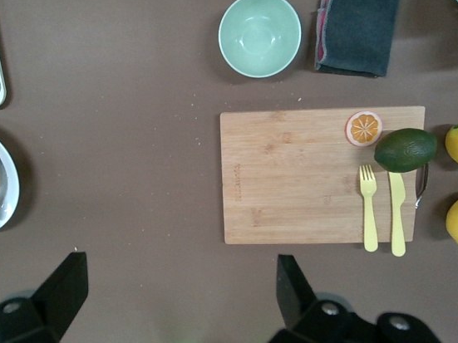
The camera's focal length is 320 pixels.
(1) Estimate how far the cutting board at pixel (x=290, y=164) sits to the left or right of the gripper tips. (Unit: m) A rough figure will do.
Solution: 0.16 meters right
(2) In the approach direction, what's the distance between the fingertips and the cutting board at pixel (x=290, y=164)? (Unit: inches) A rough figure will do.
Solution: 15 inches
